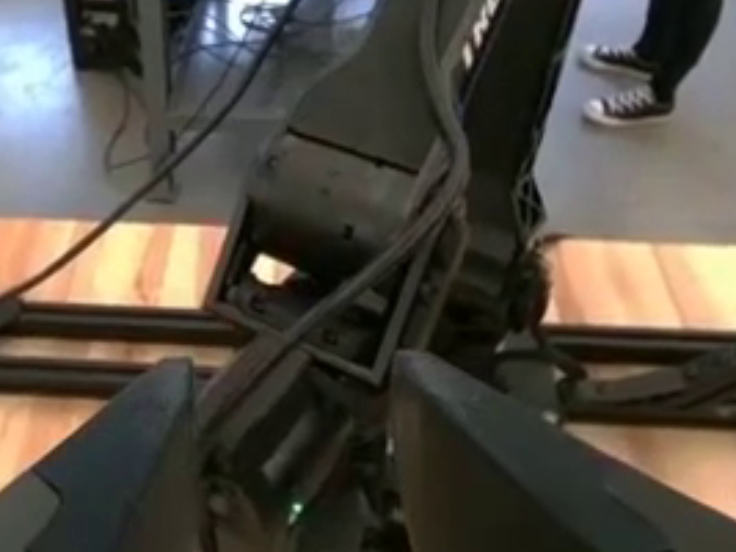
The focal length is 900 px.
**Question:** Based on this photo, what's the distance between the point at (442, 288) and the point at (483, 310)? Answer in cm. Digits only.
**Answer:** 23.9

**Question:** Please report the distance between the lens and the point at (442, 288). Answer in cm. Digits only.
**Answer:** 32.2

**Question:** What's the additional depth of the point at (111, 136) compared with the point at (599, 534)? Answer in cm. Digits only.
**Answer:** 219.9

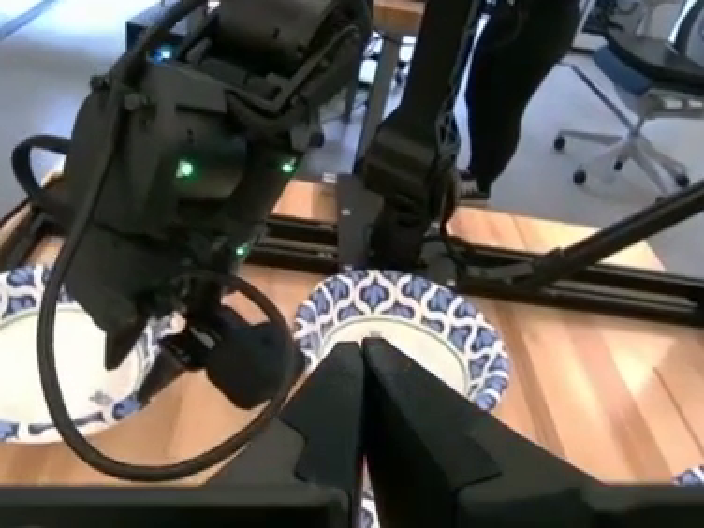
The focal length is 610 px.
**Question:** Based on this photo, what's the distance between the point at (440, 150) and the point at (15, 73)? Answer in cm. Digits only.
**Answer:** 294.8

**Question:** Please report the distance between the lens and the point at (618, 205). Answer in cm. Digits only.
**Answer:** 282.4

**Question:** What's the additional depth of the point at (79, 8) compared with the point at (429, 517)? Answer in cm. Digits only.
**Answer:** 363.4

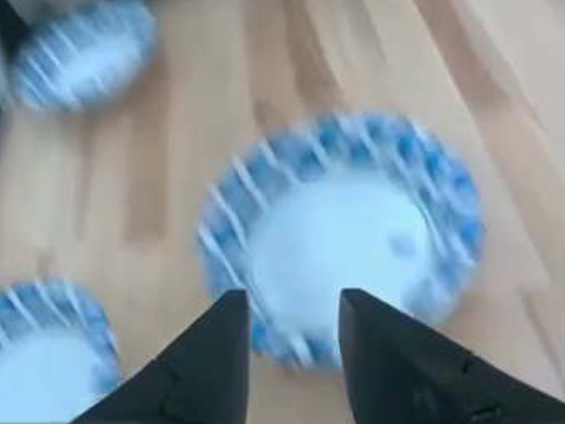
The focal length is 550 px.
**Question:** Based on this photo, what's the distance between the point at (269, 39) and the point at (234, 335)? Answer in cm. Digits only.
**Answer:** 54.9

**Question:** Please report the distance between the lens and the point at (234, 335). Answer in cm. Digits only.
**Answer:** 8.3

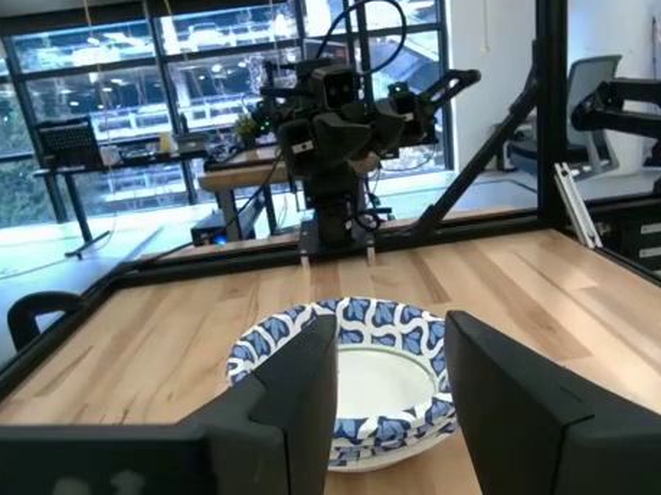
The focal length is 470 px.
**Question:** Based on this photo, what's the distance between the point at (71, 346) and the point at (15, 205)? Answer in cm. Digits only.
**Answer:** 489.2

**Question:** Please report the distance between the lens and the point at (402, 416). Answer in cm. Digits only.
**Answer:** 27.2

